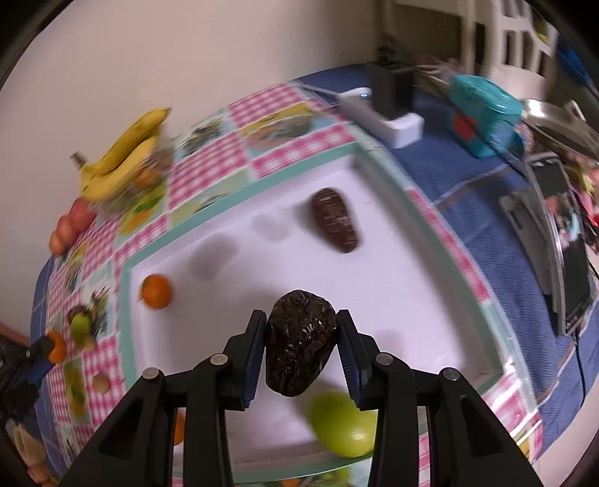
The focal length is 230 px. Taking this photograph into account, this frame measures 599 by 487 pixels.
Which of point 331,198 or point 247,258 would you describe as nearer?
point 331,198

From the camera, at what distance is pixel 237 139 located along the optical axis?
0.306 meters

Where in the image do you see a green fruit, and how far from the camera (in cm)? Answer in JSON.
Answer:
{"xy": [343, 423], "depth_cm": 10.2}

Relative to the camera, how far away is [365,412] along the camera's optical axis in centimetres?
10.5

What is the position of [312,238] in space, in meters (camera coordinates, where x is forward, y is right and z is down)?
(0.198, 0.012, -0.016)

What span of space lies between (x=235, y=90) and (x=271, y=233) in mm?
363

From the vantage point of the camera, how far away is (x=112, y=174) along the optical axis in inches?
10.61

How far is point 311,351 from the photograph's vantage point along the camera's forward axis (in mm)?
98

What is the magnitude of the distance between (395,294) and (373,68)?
0.737 feet

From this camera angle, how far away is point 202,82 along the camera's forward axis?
32.2 cm

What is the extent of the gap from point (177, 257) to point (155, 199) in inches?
5.40

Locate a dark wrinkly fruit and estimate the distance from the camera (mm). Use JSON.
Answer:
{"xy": [300, 343], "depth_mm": 98}

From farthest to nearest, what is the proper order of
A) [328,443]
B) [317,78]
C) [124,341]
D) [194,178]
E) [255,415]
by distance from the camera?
[317,78], [194,178], [124,341], [255,415], [328,443]

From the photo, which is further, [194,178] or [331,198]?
[194,178]

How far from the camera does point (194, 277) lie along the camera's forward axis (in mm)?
213

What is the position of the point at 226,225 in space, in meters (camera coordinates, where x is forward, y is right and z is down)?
(0.230, -0.075, -0.033)

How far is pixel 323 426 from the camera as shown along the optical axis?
10.5cm

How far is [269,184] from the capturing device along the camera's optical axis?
0.212 m

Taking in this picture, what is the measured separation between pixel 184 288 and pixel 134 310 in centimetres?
7.6
